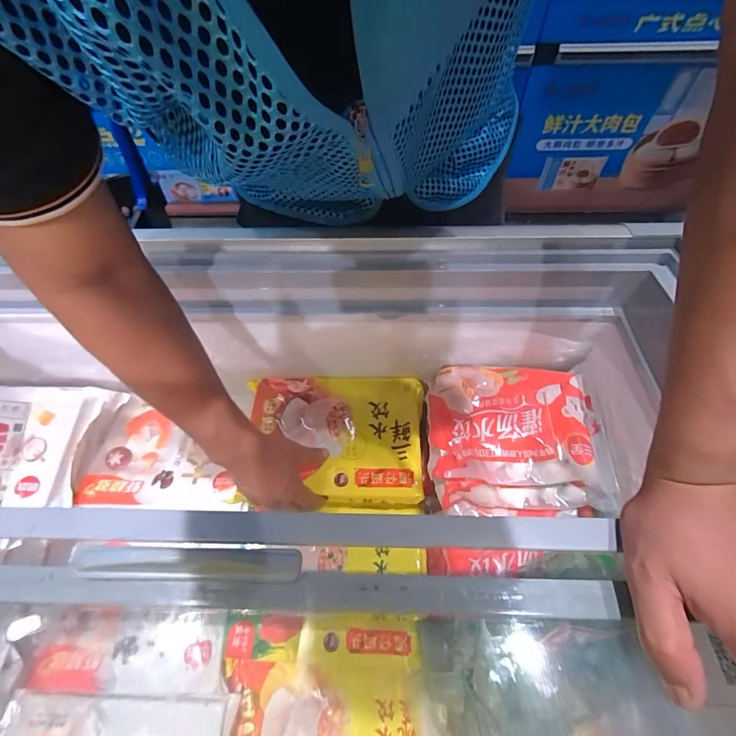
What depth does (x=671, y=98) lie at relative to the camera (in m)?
1.272

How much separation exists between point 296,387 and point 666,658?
0.535m

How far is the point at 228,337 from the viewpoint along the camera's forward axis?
0.553m

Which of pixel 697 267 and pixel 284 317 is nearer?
pixel 697 267

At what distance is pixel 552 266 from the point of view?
1.497 feet

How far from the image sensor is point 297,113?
17.2 cm

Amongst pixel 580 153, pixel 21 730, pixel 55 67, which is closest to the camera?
pixel 55 67

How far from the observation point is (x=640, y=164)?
1.454m

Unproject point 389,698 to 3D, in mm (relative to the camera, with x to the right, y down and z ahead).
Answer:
(28, 436, 504)

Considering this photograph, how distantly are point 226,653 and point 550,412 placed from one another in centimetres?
54.8

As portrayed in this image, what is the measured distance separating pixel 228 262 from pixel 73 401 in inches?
13.66

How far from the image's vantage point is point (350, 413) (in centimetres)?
61.7

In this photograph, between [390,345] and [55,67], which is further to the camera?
[390,345]

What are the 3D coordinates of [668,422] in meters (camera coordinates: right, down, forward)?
(0.183, 0.033, 0.232)

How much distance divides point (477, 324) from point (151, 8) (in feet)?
1.499

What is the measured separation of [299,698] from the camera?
1.671 ft

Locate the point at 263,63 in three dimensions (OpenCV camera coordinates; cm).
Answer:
(-4.2, -12.2, 15.3)

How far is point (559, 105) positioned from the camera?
4.461ft

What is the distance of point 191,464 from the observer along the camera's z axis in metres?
0.622

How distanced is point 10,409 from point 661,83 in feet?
6.223

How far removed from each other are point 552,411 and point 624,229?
243 mm

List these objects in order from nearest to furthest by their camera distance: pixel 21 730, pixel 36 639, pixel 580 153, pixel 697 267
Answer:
pixel 697 267 < pixel 21 730 < pixel 36 639 < pixel 580 153

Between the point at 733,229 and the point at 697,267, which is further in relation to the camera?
the point at 697,267
